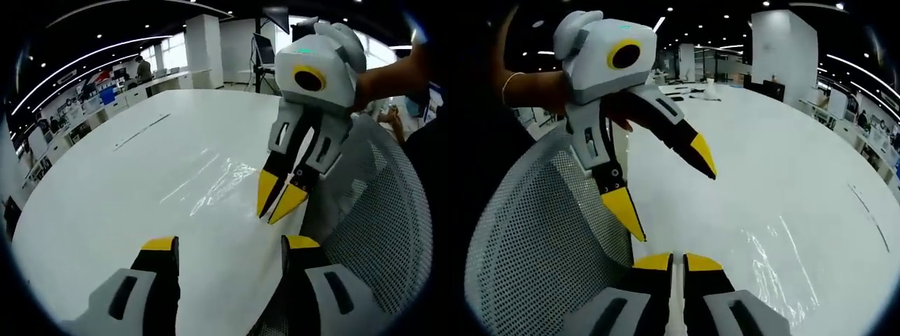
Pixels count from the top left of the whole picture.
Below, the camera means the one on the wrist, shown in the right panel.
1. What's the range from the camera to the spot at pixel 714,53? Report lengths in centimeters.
439.4
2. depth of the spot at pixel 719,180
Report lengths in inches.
11.2
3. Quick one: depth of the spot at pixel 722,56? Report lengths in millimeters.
4353
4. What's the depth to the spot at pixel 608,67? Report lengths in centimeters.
9.3
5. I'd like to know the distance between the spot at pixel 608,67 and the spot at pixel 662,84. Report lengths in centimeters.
497.4
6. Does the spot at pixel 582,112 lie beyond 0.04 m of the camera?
yes
